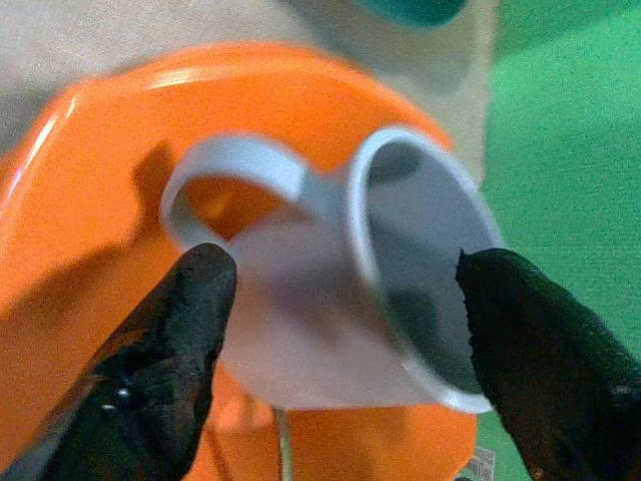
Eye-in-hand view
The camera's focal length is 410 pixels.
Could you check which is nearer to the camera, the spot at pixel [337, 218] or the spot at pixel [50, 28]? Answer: The spot at pixel [337, 218].
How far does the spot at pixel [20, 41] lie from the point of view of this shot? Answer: Approximately 11.7 centimetres.
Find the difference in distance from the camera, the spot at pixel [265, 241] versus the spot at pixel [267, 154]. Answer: Approximately 2.3 centimetres.
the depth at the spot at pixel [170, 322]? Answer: Approximately 6.8 centimetres.
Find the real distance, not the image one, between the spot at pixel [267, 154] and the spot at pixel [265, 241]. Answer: Approximately 3.0 centimetres.
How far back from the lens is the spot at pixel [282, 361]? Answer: Approximately 12.2 centimetres.
